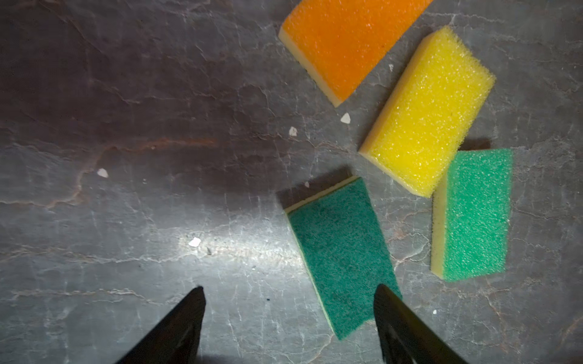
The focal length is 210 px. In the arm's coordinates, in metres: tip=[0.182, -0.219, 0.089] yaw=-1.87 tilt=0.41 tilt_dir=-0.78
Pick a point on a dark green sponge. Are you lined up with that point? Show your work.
Dark green sponge: pixel (341, 249)
Spot straight below the gripper: (268, 234)
Gap right in the picture ≈ 0.056 m
Gap up in the picture ≈ -0.009 m
Picture right, in the arm's axes = (cos(yaw), sin(yaw)) = (cos(-1.87), sin(-1.87)) = (-0.295, -0.956)
Picture up, in the arm's axes = (-sin(yaw), cos(yaw)) = (0.956, -0.295)
Move = gap right × picture right + gap up × picture up = 0.056 × (-0.295, -0.956) + (-0.009) × (0.956, -0.295) = (-0.025, -0.051) m
New position = tip + move = (0.182, -0.219) + (-0.025, -0.051) = (0.157, -0.270) m
Distance to move = √((-0.025)² + (-0.051)²) = 0.057 m
Lined up (within 0.02 m)? 0.057 ≥ 0.02, so no
